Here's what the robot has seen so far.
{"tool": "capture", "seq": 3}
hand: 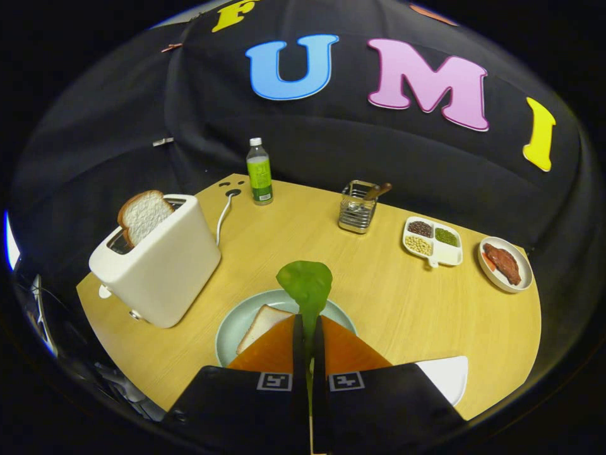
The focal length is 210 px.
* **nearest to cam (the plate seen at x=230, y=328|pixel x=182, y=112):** plate seen at x=230, y=328
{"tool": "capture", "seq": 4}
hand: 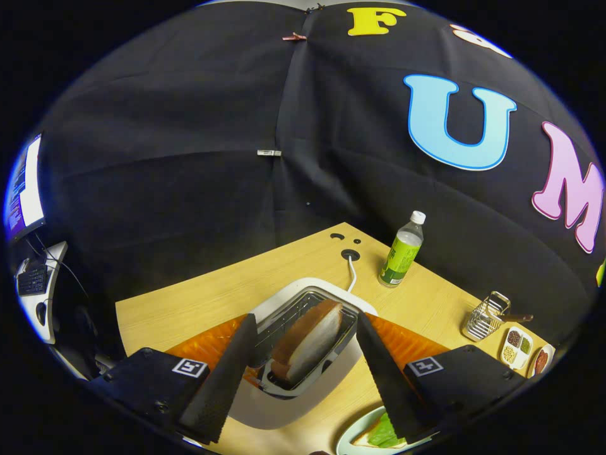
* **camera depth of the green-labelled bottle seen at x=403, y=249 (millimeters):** 415
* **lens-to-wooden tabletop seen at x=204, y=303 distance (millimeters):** 362
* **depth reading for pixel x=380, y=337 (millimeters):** 101
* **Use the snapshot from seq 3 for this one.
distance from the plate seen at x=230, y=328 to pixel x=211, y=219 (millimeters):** 387
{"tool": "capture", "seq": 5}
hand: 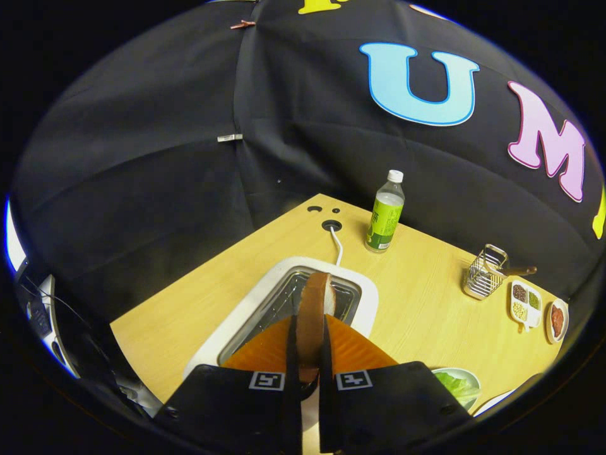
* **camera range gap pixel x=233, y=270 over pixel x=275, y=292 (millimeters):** 233
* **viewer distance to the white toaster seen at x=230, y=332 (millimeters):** 139
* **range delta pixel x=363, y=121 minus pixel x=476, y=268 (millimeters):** 189
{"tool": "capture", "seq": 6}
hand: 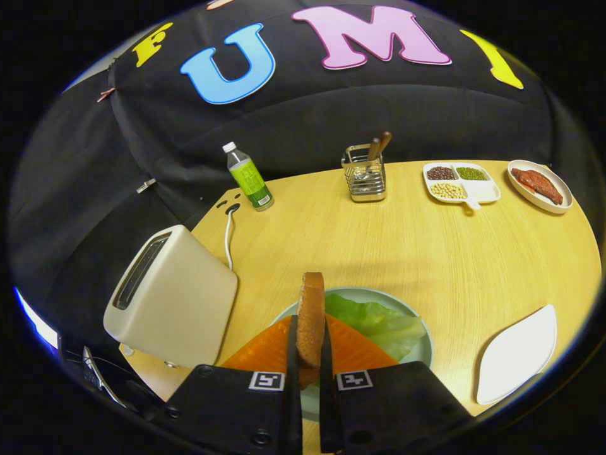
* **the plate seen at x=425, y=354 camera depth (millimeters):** 145
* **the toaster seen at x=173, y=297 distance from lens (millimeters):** 208
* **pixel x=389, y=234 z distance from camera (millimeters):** 323
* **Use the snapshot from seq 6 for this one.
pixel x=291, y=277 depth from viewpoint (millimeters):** 325
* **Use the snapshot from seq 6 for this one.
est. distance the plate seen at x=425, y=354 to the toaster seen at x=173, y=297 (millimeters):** 300
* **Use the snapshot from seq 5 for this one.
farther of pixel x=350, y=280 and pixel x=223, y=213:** pixel x=223, y=213
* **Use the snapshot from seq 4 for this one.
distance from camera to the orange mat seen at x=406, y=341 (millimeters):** 90
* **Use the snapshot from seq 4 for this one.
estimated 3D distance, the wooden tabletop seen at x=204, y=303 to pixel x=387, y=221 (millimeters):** 605
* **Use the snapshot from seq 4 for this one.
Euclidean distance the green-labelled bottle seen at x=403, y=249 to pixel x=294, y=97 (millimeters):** 789
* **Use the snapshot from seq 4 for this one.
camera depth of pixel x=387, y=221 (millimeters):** 661
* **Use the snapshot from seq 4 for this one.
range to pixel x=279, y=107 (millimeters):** 728
